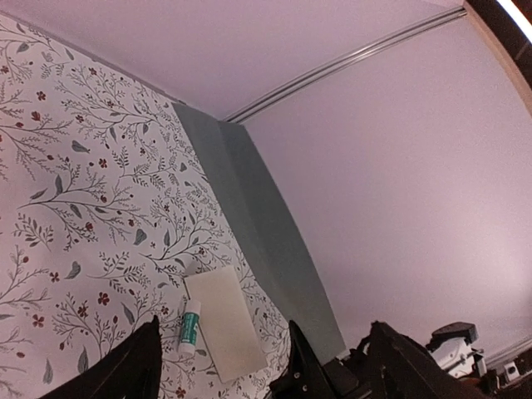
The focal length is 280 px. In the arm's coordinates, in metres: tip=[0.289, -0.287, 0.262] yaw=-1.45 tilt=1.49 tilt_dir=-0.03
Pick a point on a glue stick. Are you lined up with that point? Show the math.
Glue stick: at (191, 317)
Where the gripper would land if lowered vertically: (27, 363)
Gap right in the picture ≈ 0.183 m
Gap up in the picture ≈ 0.165 m
Picture right, in the arm's axes = (cos(yaw), sin(yaw)) = (cos(-1.45), sin(-1.45)) = (0.121, -0.993)
Picture up, in the arm's axes = (-sin(yaw), cos(yaw)) = (0.993, 0.121)
Move = gap right × picture right + gap up × picture up = 0.183 × (0.121, -0.993) + 0.165 × (0.993, 0.121) = (0.186, -0.162) m
Goal = tip + move = (0.289, -0.287) + (0.186, -0.162) = (0.475, -0.449) m
Length of the move = √(0.186² + (-0.162)²) = 0.247 m
Lined up (within 0.02 m)? 0.247 ≥ 0.02, so no
